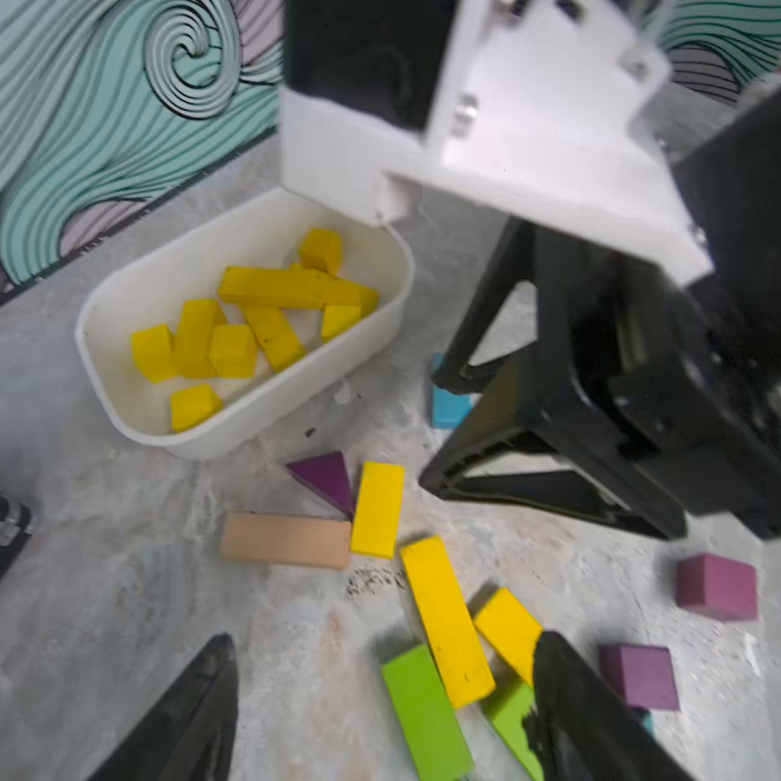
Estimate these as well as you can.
How far must I push the gripper forward so the fingertips line up with the short yellow block @ <151, 343>? 0.275 m.
How far must I push the gripper forward so the fingertips line up with the small yellow block @ <429, 571>? 0.147 m.
am i left of the small yellow block @ <429, 571> Yes.
Quick one: is the short yellow block @ <151, 343> leftward of the tool tip? Yes.
